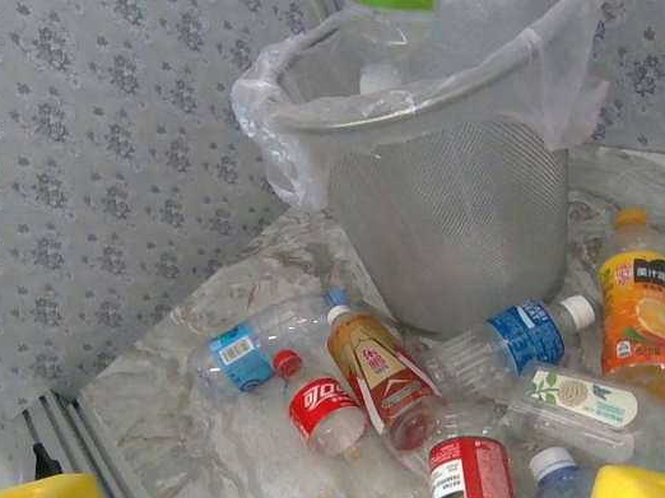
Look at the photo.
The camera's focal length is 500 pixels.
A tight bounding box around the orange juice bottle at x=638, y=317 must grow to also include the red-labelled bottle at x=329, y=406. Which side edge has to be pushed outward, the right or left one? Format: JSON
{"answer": "left"}
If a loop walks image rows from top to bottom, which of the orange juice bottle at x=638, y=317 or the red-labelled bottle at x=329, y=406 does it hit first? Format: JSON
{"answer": "the orange juice bottle"}
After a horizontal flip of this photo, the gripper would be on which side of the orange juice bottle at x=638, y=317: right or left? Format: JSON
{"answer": "right"}
